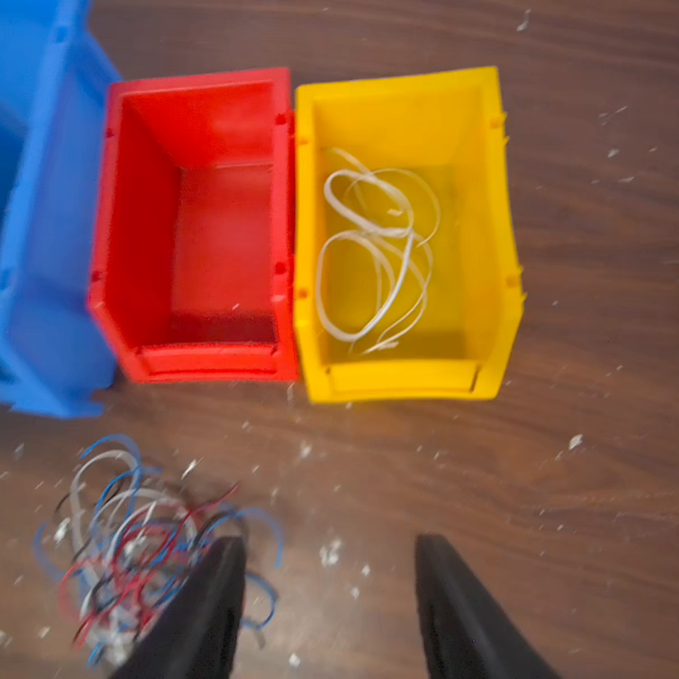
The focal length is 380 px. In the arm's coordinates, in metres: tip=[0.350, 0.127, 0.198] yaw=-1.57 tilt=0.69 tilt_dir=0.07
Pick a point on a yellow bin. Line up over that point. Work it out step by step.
Yellow bin: at (487, 235)
Going straight down, the gripper lands at: (330, 477)
Offset right in the image: about 0.100 m
Offset up in the image: about 0.143 m
Image right, in the arm's axes = (cos(yaw), sin(yaw)) = (cos(-1.57), sin(-1.57)) = (0.001, -1.000)
Image up, in the arm's axes = (-sin(yaw), cos(yaw)) = (1.000, 0.001)
Move = offset right * image right + offset up * image up = 0.100 * (0.001, -1.000) + 0.143 * (1.000, 0.001) = (0.143, -0.100) m
New position = tip + move = (0.350, 0.127) + (0.143, -0.100) = (0.493, 0.027) m
Distance to move = sqrt(0.143^2 + (-0.100)^2) = 0.174 m
Already lined up (within 0.02 m)? 0.174 >= 0.02, so no
